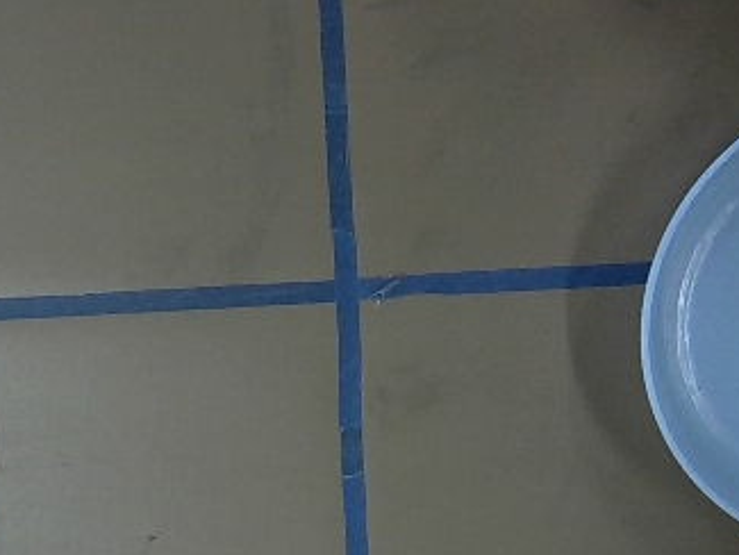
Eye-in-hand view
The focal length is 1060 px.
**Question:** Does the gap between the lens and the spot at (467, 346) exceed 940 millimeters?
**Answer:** No

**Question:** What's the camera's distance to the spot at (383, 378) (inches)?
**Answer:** 18.7 inches

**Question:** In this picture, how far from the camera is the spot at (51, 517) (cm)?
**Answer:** 46.9 centimeters

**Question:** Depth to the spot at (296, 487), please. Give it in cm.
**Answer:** 47.6 centimeters

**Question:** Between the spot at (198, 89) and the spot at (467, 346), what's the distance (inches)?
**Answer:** 6.4 inches

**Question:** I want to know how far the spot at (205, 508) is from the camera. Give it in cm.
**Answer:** 47.4 centimeters

